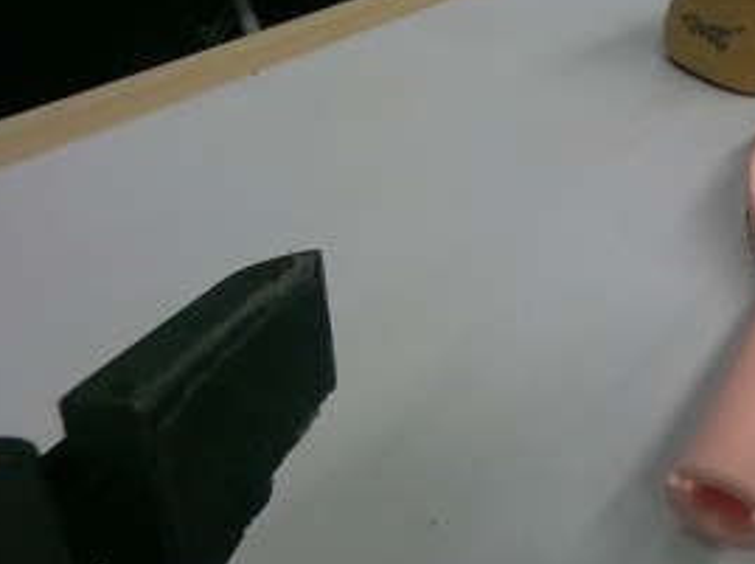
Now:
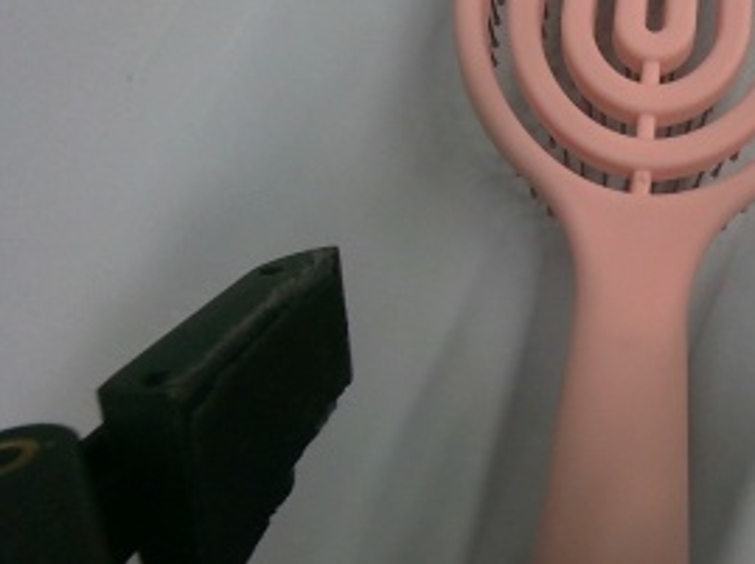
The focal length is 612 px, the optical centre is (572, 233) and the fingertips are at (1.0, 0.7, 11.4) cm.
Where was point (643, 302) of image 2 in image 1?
out of view
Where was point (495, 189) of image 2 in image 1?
[733, 258]
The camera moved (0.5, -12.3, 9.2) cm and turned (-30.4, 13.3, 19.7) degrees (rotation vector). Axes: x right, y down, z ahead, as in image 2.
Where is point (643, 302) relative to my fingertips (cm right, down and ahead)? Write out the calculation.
Same point in image 1: out of view, so can't triangulate
Depth ≈ 10.5 cm
Right of the camera = (x - centre x) × depth / focal length = (643 - 572) × 10.5 / 612 = 1.2 cm
Down from the camera = (y - centre y) × depth / focal length = (302 - 233) × 10.5 / 612 = 1.2 cm
Offset = (right, down, depth) - fingertips = (1.2, 1.2, 10.5) - (1.0, 0.7, 11.4) = (0.2, 0.5, -0.9) cm
Would closing now pinch that exact spot? yes
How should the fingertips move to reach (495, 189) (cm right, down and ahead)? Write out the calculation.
Same point in image 1: (733, 258)
Lens distortion: small
Corrected for the turn = (733, 258) rotated by (30.4, -13.3, -19.7) degrees = (537, -123)
Shift in y = -123 - 189 = -312 px
Pixels from centre = -123 - 233 = -356 px
Depth = (focal length × move down - pixels from centre × move ahead) / shift = (612 × (-12.3) - (-356) × 9.2) / (-312) = (-7527.6 - (-3275.2)) / (-312) = -4252.4 / (-312) = 13.6 cm
Right of the camera = (x - centre x) × depth / focal length = (495 - 572) × 13.6 / 612 = -1.7 cm
Down from the camera = (y - centre y) × depth / focal length = (189 - 233) × 13.6 / 612 = -1.0 cm
Offset = (right, down, depth) - fingertips = (-1.7, -1.0, 13.6) - (1.0, 0.7, 11.4) = (-2.7, -1.7, 2.2) cm
Would closing now pinch that exact spot? no
